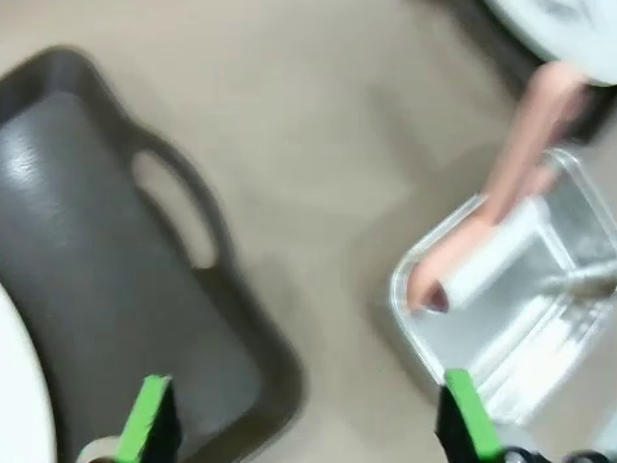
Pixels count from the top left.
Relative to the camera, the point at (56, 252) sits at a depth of 261 mm.
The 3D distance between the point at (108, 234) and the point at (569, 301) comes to 334 mm.
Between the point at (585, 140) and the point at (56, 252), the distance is 444 mm.
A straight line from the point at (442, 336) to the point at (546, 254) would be 118 mm long.
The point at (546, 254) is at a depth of 344 mm.
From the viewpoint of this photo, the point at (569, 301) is 325 mm away.
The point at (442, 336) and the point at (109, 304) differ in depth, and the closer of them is the point at (109, 304).
